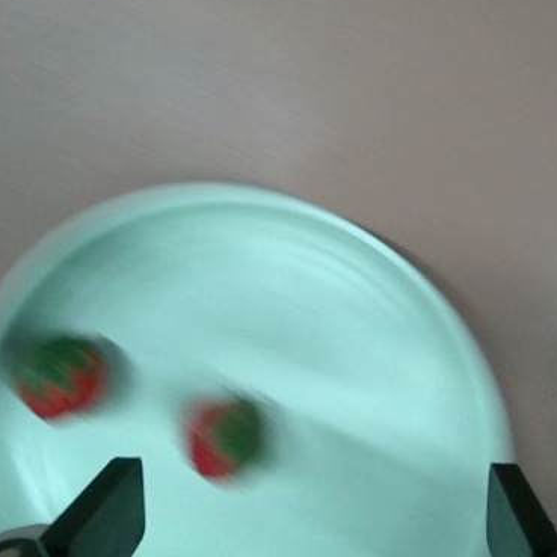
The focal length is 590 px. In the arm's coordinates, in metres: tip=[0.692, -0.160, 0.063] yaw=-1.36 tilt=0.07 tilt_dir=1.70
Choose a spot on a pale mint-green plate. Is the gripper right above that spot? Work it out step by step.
Pale mint-green plate: pixel (222, 286)
Spot straight below the gripper: (337, 423)
Gap right in the picture ≈ -0.042 m
Gap up in the picture ≈ 0.054 m
Picture right, in the arm's axes = (cos(yaw), sin(yaw)) = (cos(-1.36), sin(-1.36)) = (0.209, -0.978)
Picture up, in the arm's axes = (-sin(yaw), cos(yaw)) = (0.978, 0.209)
Move = gap right × picture right + gap up × picture up = -0.042 × (0.209, -0.978) + 0.054 × (0.978, 0.209) = (0.044, 0.052) m
Goal = tip + move = (0.692, -0.160) + (0.044, 0.052) = (0.736, -0.108) m
Distance to move = √(0.044² + 0.052²) = 0.068 m
Lined up (within 0.02 m)? 0.068 ≥ 0.02, so no
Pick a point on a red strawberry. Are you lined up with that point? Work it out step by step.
Red strawberry: pixel (62, 376)
Spot straight below the gripper: (337, 423)
Gap right in the picture ≈ -0.098 m
Gap up in the picture ≈ 0.023 m
Picture right, in the arm's axes = (cos(yaw), sin(yaw)) = (cos(-1.36), sin(-1.36)) = (0.209, -0.978)
Picture up, in the arm's axes = (-sin(yaw), cos(yaw)) = (0.978, 0.209)
Move = gap right × picture right + gap up × picture up = -0.098 × (0.209, -0.978) + 0.023 × (0.978, 0.209) = (0.002, 0.101) m
Goal = tip + move = (0.692, -0.160) + (0.002, 0.101) = (0.694, -0.059) m
Distance to move = √(0.002² + 0.101²) = 0.101 m
Lined up (within 0.02 m)? 0.101 ≥ 0.02, so no
